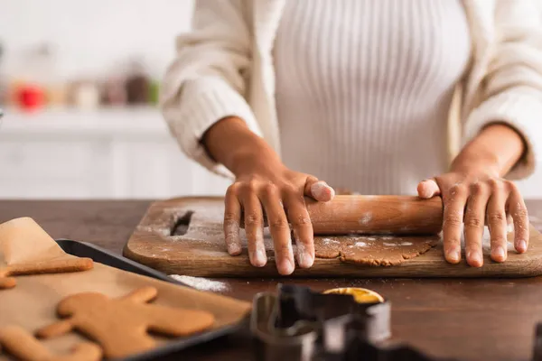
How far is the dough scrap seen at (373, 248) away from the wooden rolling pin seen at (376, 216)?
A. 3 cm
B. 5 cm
B

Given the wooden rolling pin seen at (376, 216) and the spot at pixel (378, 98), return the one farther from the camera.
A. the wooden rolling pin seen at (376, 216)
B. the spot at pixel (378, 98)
B

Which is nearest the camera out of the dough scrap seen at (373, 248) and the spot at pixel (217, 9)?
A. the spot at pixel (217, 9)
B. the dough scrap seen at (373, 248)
B

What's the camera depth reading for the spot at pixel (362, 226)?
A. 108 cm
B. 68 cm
A

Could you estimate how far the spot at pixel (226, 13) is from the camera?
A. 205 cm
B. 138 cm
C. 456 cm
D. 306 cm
B

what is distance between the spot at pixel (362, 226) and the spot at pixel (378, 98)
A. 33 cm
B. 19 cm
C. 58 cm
A

